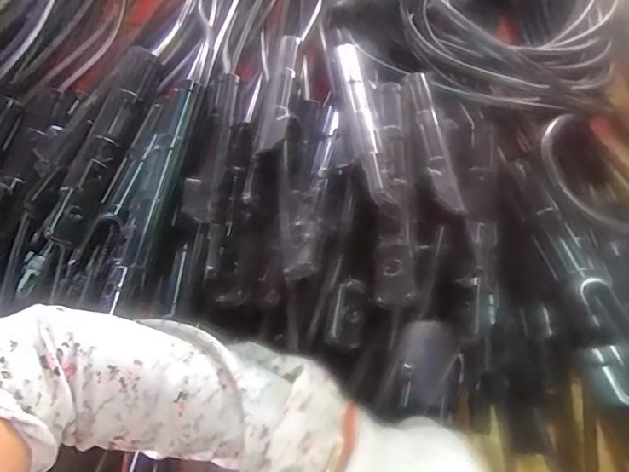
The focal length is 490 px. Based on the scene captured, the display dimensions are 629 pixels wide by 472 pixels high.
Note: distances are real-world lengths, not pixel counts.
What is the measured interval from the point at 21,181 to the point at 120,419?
0.837 feet

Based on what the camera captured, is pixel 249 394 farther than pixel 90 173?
No

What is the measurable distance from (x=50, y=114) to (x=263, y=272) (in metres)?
0.287

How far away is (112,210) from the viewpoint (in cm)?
37.3

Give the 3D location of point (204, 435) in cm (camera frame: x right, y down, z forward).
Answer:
(-6.5, 11.7, 29.0)

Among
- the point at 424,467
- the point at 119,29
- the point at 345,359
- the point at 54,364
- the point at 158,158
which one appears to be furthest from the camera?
the point at 119,29

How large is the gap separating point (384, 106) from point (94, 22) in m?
0.425

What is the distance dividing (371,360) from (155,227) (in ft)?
0.597

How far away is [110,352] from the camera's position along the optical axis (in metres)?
0.286

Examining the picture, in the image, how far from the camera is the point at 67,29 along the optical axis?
58.5cm

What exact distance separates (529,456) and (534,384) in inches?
2.15

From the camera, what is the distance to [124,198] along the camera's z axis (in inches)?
14.88

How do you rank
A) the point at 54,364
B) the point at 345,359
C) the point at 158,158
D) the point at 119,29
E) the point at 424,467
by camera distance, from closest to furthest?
the point at 54,364, the point at 424,467, the point at 345,359, the point at 158,158, the point at 119,29

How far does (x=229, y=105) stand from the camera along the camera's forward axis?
16.25 inches

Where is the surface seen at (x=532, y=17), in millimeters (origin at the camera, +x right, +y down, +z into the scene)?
(257, -258, 582)

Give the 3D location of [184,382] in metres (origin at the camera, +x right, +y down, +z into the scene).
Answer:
(-0.076, 0.086, 0.290)

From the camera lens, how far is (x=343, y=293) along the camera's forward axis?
332 mm

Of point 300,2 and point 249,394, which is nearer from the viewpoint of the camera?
point 249,394

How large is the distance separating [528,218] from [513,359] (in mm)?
112

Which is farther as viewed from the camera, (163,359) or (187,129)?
(187,129)

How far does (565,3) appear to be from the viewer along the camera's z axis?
22.92 inches

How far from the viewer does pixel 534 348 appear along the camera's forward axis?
0.376 metres

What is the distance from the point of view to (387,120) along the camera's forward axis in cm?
37.6
